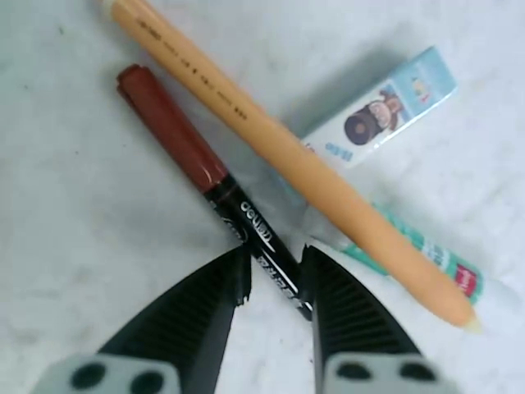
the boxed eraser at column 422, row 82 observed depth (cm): 10.7
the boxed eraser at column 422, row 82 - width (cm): 1.5
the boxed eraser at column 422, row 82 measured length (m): 0.044
